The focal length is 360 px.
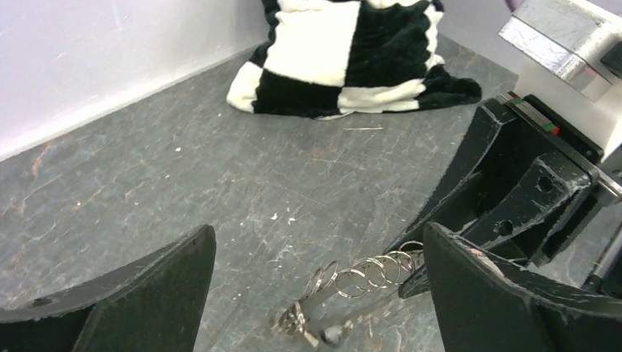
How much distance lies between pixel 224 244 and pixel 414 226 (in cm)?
31.5

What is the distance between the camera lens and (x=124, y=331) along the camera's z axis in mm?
81

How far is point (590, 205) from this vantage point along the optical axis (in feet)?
0.56

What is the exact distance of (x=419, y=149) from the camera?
0.60 m

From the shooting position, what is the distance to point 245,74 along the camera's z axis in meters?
0.62

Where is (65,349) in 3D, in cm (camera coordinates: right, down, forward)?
(-4.3, 3.0, 6.3)

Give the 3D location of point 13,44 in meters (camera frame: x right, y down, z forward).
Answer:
(-0.411, -0.181, 0.512)

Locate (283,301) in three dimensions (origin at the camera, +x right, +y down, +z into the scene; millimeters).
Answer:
(-34, 152, 432)

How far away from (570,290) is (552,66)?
0.10 metres

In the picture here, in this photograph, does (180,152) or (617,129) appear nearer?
(617,129)

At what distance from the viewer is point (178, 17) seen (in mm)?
648

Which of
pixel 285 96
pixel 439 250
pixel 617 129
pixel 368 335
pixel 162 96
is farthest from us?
pixel 162 96

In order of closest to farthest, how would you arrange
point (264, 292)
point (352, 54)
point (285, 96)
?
point (264, 292) < point (352, 54) < point (285, 96)

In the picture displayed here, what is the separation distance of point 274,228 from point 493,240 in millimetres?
341

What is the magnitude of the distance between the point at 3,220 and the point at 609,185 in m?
0.65

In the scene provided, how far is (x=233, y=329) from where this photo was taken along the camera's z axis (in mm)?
410

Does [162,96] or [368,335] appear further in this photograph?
[162,96]

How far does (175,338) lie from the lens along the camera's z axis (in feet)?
0.35

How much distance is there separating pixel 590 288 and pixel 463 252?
0.49m

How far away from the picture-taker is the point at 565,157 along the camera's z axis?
0.533ft

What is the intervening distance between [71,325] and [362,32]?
55.8cm

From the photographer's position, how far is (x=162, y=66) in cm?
67.8

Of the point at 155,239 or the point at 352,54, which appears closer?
the point at 155,239
